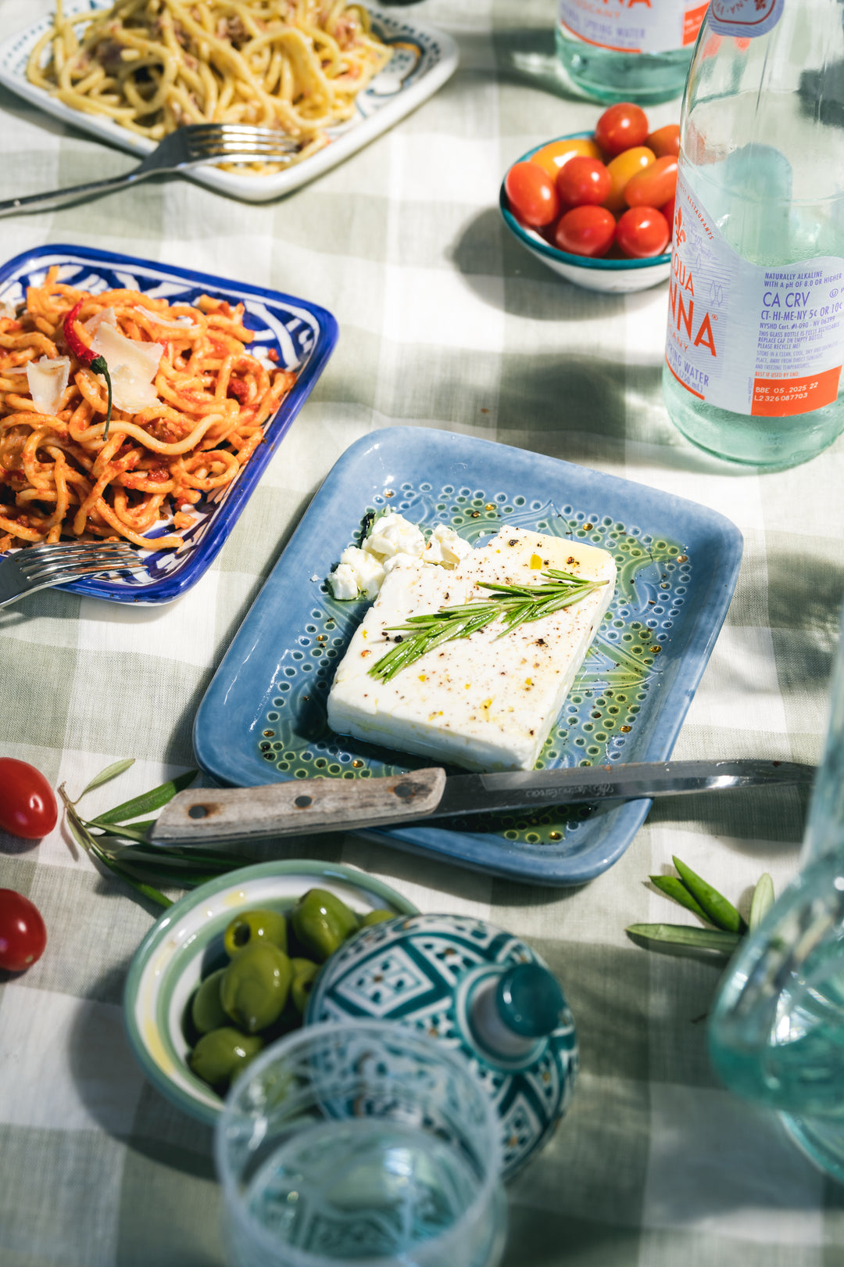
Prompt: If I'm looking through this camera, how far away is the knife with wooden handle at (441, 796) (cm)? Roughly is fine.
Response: 51 cm

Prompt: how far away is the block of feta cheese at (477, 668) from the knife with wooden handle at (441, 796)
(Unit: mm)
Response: 56 mm

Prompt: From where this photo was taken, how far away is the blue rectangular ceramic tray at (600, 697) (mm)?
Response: 570 mm

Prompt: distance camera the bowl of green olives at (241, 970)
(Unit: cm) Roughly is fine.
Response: 46 cm

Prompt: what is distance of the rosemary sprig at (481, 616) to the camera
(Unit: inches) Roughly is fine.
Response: 22 in

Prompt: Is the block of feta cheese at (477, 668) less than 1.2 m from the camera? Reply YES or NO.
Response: YES

